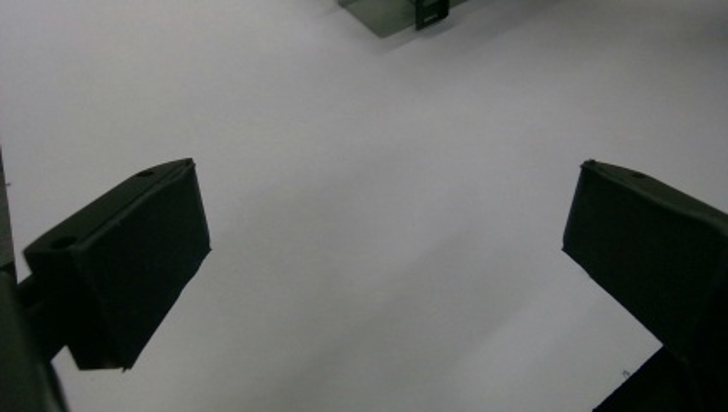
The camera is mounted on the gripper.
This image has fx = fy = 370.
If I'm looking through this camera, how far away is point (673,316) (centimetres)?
It's roughly 6.6 centimetres from the lens.

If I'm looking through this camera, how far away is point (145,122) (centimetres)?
It's roughly 23.2 centimetres from the lens.

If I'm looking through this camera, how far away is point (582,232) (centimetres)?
It's roughly 8.7 centimetres from the lens.

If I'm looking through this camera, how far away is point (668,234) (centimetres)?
It's roughly 6.6 centimetres from the lens.

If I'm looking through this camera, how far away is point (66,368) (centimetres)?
It's roughly 15.5 centimetres from the lens.

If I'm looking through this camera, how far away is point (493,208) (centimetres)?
It's roughly 18.6 centimetres from the lens.

